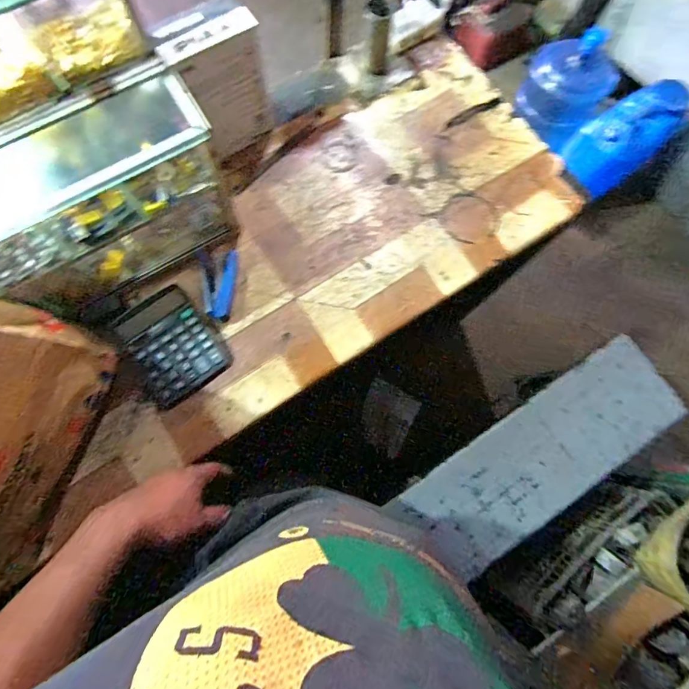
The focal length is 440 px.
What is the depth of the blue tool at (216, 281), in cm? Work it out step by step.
Edge pixels: (211, 253), (215, 321)
True size across the line of sight ~ 10.6 cm
Apparent size = sqrt((215 - 211)**2 + (321 - 253)**2) = 68 px
Distance from the camera = focal length * true size / apparent size = 440 * 10.6 / 68 = 68.6 cm
